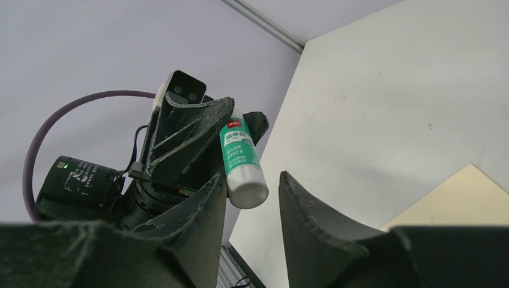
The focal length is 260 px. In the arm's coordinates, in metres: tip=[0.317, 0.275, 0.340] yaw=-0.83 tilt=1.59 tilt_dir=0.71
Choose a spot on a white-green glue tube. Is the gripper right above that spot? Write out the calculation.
White-green glue tube: at (248, 190)
Spot straight below the gripper: (252, 177)
Offset right in the picture ≈ 0.009 m
Offset up in the picture ≈ -0.017 m
Picture right, in the arm's axes = (cos(yaw), sin(yaw)) = (cos(-0.83), sin(-0.83)) = (0.675, -0.738)
Picture up, in the arm's axes = (-sin(yaw), cos(yaw)) = (0.738, 0.675)
Move = offset right × picture right + offset up × picture up = 0.009 × (0.675, -0.738) + (-0.017) × (0.738, 0.675) = (-0.006, -0.018) m
New position = tip + move = (0.317, 0.275) + (-0.006, -0.018) = (0.311, 0.257) m
Length of the move = √((-0.006)² + (-0.018)²) = 0.019 m
Lined up (within 0.02 m)? 0.019 < 0.02, so yes
